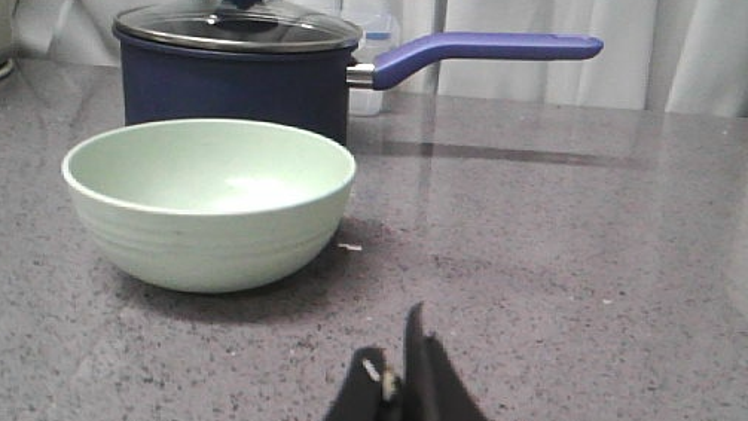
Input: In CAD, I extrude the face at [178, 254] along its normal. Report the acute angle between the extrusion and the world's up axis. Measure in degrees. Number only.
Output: 71
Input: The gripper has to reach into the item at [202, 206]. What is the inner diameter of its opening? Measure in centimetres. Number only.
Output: 13
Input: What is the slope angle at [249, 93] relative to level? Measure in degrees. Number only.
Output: 79
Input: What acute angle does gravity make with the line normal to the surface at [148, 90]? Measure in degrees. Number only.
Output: 84
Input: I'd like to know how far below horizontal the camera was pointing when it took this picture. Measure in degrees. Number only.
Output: 22
